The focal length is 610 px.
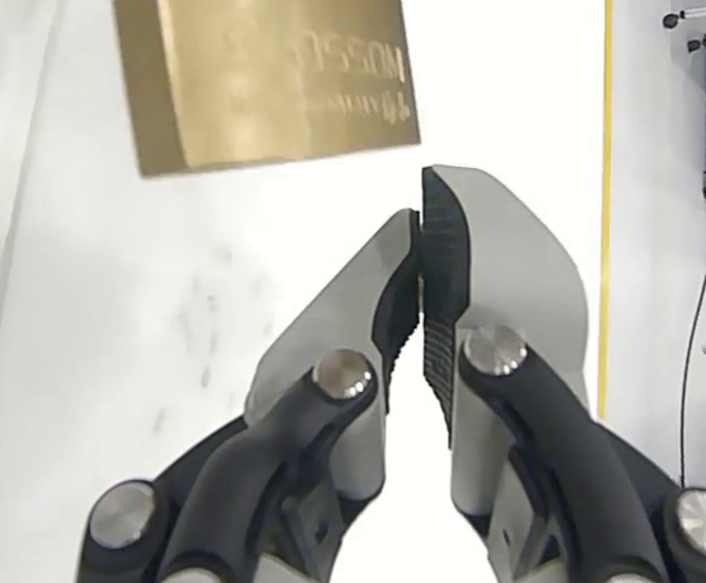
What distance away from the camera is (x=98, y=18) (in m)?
0.21

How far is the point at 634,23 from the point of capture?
2255mm

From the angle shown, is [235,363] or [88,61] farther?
[235,363]

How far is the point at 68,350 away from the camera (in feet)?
0.71

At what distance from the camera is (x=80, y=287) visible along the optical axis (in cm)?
21.7

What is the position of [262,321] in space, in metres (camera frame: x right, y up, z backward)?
(-0.036, -0.012, -0.266)

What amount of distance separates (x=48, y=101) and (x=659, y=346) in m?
2.74

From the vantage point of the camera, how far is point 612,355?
221.4cm

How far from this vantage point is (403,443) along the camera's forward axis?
0.33 m

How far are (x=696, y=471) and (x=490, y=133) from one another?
10.387 feet

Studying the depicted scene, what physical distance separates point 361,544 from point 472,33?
29.4 cm

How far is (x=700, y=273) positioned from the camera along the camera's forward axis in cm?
287.5

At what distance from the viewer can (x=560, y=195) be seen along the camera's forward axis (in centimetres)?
43.3

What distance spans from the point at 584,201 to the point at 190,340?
34.1 centimetres

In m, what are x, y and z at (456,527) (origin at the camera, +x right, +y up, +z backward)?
(0.063, -0.137, -0.367)

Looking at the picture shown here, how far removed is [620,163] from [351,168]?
222.7 centimetres

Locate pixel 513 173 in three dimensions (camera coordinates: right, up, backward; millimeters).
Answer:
(110, 79, -390)

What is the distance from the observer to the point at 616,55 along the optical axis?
2.15 metres

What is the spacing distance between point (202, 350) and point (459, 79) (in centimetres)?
21.7
